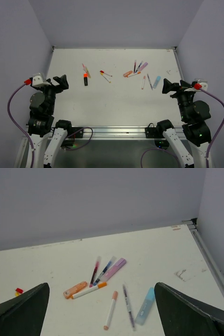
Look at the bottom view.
> Can you estimate how far the orange highlighter near column 75, row 290 is from the peach-capped pen near column 110, row 310?
13.9 cm
> In this image, is the peach-capped pen near column 110, row 310 over 40 cm away from the camera? (Y/N)
Y
> Quick check: how far is the blue pen near column 104, row 270 from the purple pen near column 127, row 306?
16.3 cm
> Along the optical axis, what's the offset from the purple pen near column 127, row 306 to the blue pen near column 104, row 270?
11.5 cm
> I'm wondering how far the light blue highlighter near column 145, row 305 is from point column 181, row 275.
15.8 cm
> What's the distance to the purple highlighter near column 114, row 269 from the camera position?
64.4 cm
> What distance is the orange-capped white pen near column 89, row 290 from the camera at?
59.9 cm
